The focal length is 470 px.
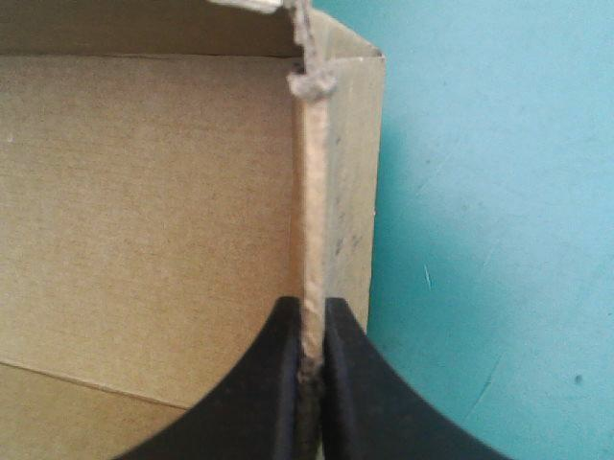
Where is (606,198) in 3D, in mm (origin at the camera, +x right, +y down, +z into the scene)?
(133, -4, 212)

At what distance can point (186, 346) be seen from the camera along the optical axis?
0.211 meters

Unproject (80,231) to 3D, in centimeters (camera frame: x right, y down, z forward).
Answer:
(-9.9, 1.0, 20.9)

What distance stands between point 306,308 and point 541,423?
0.171 metres

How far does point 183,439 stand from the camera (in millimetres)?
62

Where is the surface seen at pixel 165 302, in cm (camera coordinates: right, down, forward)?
(-6.1, 4.1, 20.7)

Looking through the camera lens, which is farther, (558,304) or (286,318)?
(558,304)

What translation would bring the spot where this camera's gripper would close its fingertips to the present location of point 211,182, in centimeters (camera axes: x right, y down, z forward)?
(-3.9, -4.2, 6.7)

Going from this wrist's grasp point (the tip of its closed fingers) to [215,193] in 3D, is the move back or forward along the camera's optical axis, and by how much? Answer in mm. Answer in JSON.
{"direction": "forward", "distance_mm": 67}

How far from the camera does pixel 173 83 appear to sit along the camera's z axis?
0.182 m

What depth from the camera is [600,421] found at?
0.208 metres

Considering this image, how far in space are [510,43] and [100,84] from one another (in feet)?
0.608

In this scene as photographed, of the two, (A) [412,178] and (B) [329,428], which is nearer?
(B) [329,428]

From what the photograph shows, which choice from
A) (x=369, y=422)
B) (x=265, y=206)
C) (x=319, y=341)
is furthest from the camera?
(x=265, y=206)

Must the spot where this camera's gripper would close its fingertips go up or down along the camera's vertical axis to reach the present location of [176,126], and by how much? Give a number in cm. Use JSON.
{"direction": "up", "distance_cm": 6.4}

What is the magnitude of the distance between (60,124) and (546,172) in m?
0.215

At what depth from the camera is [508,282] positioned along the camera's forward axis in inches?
8.67

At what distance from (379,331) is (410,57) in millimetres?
137

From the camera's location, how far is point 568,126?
0.716 ft

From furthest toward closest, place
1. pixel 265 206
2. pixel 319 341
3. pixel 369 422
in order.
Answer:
pixel 265 206 > pixel 319 341 > pixel 369 422

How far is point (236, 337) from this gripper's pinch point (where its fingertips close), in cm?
9.2

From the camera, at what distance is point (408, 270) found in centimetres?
23.2

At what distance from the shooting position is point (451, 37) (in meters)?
0.234

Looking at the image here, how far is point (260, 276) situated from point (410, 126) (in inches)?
4.18

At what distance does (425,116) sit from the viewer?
234 mm

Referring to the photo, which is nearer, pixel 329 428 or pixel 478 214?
pixel 329 428

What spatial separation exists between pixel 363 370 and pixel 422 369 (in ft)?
0.516
